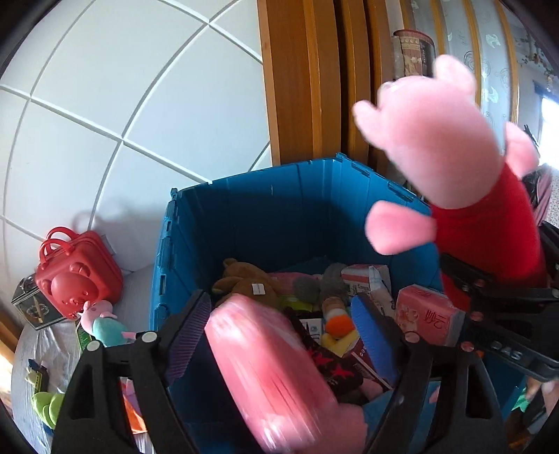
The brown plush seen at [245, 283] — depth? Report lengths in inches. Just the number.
14.3
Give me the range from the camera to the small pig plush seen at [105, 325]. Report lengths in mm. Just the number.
372
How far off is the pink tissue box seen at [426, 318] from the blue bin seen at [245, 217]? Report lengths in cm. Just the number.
41.4
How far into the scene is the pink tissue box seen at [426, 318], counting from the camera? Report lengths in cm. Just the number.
23.8
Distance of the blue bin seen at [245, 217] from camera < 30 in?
yep
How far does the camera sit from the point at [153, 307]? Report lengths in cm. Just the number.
17.3
